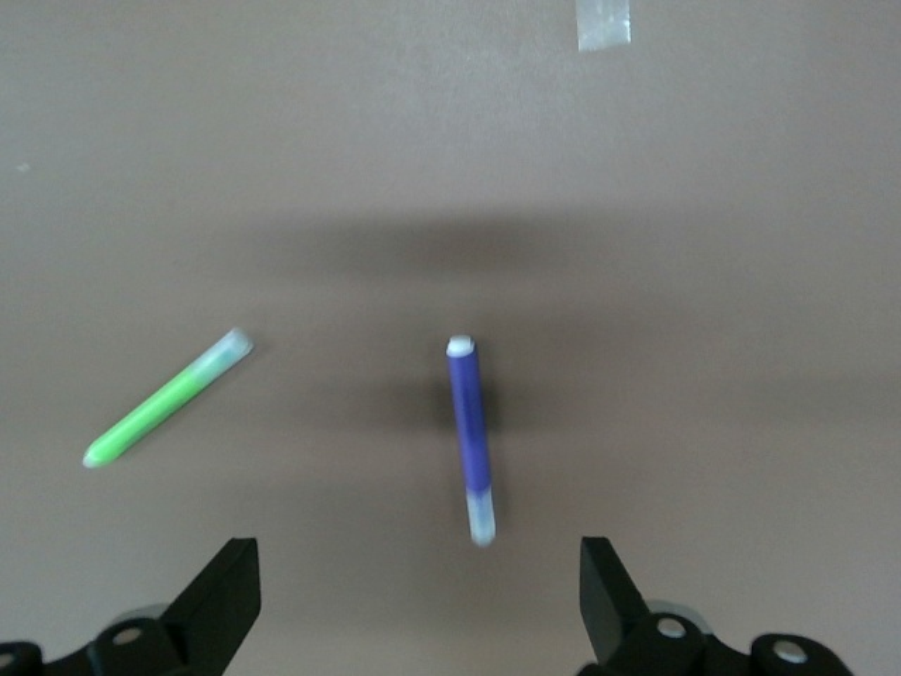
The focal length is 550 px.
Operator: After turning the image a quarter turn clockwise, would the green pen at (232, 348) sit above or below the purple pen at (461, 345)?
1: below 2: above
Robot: 2
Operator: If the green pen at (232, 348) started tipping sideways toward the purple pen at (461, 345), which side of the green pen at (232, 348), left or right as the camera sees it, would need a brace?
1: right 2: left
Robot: 1
